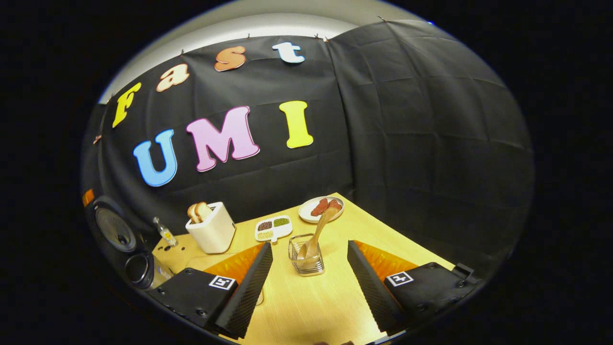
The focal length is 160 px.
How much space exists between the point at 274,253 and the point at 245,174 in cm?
48.4

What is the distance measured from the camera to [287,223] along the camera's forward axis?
0.612m

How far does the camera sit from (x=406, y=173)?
0.801 metres

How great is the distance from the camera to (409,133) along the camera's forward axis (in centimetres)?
72.2

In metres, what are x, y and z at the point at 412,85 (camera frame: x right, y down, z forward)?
(0.620, -0.613, 0.580)

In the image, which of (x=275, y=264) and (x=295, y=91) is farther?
(x=295, y=91)

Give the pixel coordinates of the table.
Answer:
(306,302)

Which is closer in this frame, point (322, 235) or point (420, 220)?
point (322, 235)

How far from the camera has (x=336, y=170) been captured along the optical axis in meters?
1.028

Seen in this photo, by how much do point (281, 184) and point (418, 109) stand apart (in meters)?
0.955

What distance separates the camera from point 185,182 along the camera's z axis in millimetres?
606

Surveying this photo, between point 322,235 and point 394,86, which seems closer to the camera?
point 322,235

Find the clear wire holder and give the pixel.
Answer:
(306,261)

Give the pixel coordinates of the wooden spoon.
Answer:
(318, 230)

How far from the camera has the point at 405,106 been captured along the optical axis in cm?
68.0

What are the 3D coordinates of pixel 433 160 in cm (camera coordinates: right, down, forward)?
(70.8, -10.1, 63.7)

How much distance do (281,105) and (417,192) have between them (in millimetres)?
1011

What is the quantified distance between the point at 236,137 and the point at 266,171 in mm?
263

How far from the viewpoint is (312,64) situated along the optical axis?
844mm

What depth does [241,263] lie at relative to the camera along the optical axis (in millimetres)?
95
